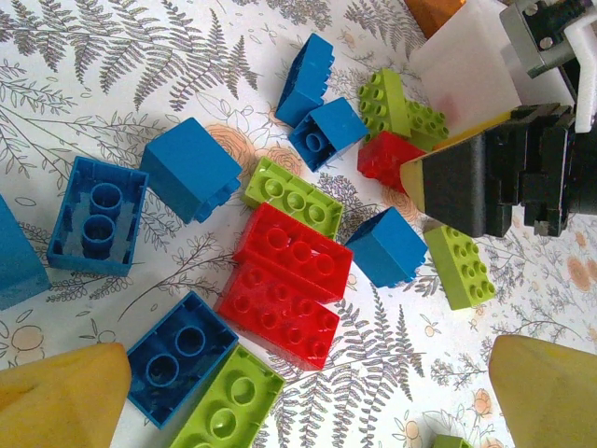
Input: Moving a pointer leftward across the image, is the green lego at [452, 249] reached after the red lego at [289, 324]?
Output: No.
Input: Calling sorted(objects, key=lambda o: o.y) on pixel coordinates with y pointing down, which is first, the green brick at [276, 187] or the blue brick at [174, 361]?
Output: The green brick.
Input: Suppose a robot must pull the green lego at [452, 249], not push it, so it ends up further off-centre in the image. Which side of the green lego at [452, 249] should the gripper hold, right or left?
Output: Right.
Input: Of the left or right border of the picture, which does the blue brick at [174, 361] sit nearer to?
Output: Left.
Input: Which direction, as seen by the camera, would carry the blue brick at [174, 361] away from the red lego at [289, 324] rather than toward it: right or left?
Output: Left.
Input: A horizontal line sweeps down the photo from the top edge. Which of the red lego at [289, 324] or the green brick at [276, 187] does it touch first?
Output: The green brick.
